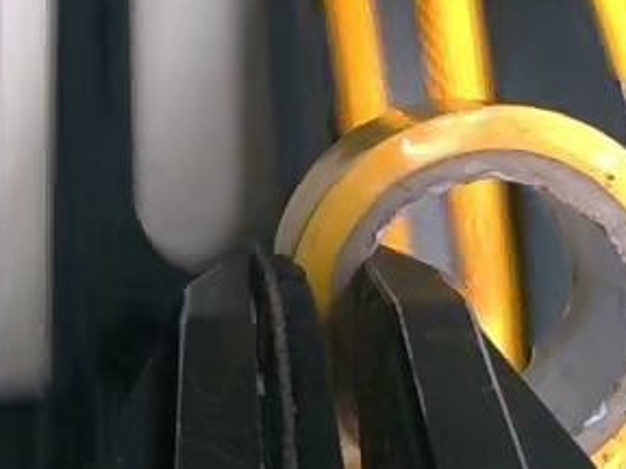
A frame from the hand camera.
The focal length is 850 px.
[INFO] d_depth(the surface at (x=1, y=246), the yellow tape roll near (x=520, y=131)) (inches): 2.1
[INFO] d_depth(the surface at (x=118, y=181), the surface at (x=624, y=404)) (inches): 2.2
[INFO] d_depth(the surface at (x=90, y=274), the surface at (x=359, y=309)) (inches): 2.2
